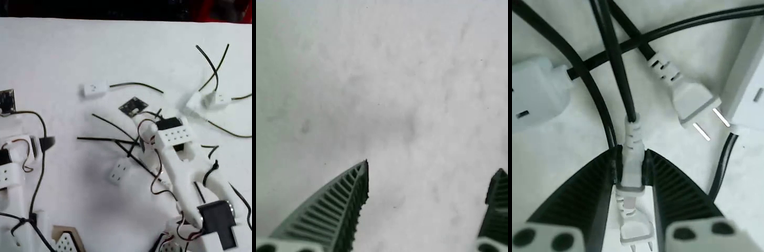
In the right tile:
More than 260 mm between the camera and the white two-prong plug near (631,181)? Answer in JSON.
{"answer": false}
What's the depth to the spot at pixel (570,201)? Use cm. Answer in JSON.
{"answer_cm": 9.2}
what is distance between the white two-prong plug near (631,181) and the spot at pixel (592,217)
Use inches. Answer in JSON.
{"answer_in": 1.7}
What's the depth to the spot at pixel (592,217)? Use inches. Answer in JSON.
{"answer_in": 3.4}
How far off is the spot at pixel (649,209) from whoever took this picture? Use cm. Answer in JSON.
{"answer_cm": 17.2}
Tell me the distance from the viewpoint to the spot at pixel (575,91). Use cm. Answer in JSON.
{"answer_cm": 13.5}
